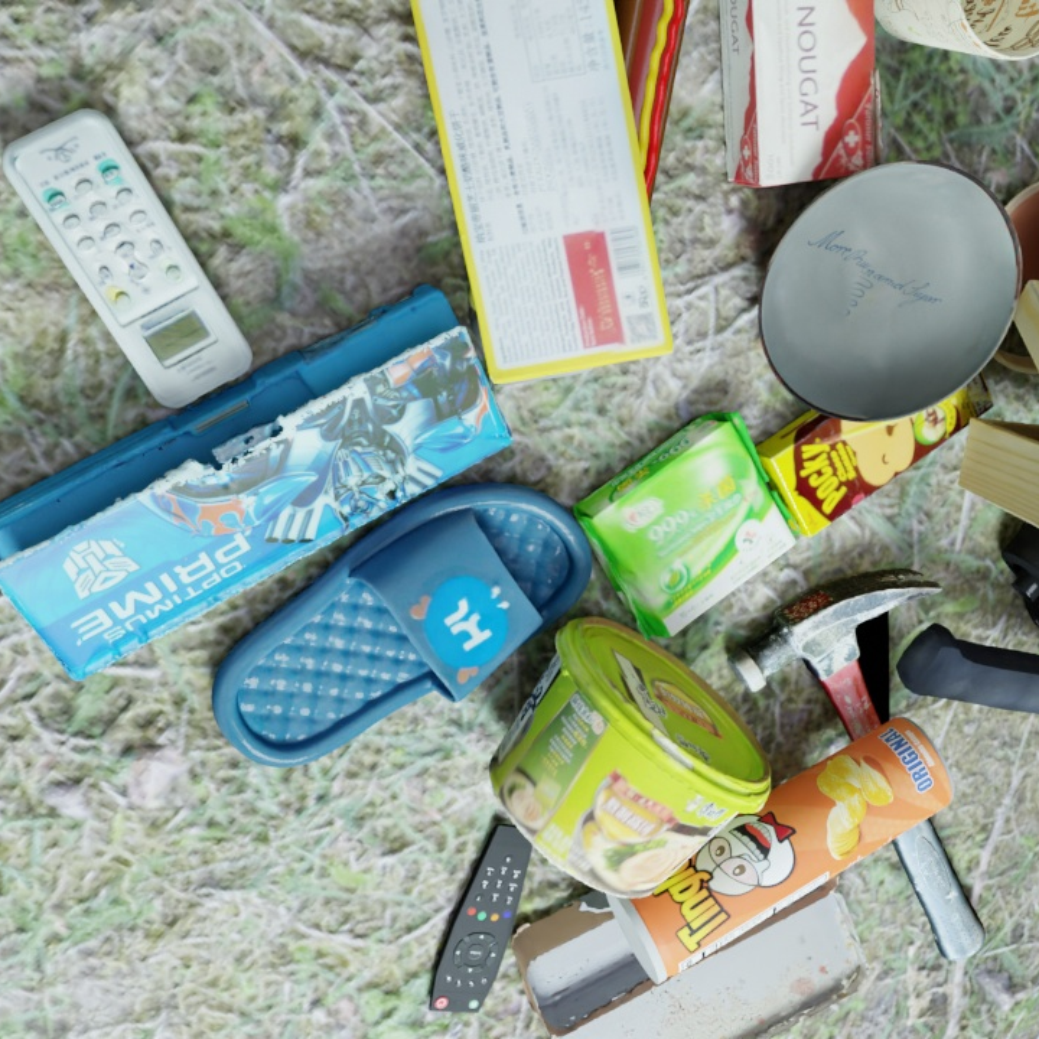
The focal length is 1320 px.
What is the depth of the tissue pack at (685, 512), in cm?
76.2
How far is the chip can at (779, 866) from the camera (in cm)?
79.4
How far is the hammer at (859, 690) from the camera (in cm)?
89.0
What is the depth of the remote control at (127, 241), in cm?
60.3
